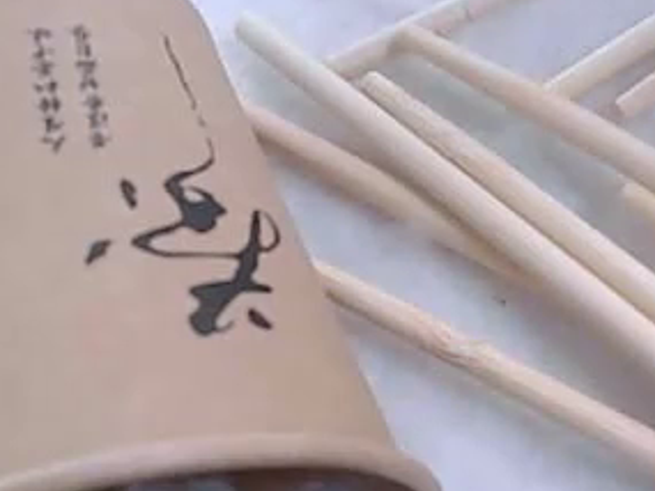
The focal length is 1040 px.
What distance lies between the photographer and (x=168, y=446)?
0.089 meters

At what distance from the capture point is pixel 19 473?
88 mm

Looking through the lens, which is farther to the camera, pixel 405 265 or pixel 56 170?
pixel 405 265

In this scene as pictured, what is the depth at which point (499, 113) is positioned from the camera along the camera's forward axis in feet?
0.510

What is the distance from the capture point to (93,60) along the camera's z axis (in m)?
0.120

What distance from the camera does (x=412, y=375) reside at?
0.485ft

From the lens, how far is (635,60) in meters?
0.153

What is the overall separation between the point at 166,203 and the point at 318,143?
53mm

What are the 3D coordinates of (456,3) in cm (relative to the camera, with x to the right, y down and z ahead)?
(1.9, -3.6, 16.1)

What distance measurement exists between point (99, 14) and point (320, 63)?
4.4 centimetres

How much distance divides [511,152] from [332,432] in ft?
0.225

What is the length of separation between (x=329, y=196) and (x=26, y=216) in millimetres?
62

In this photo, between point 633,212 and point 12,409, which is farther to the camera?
point 633,212

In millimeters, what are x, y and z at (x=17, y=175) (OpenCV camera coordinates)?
(-32, -7, 108)

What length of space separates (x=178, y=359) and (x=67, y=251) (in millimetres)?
16

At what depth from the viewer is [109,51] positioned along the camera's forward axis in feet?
0.401

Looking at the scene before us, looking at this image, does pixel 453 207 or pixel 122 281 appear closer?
pixel 122 281

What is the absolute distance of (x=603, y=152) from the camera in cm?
14.7

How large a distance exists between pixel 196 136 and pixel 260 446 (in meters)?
0.042

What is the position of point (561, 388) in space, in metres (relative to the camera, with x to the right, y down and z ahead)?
(0.031, 0.019, 0.138)

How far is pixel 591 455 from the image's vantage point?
140 millimetres
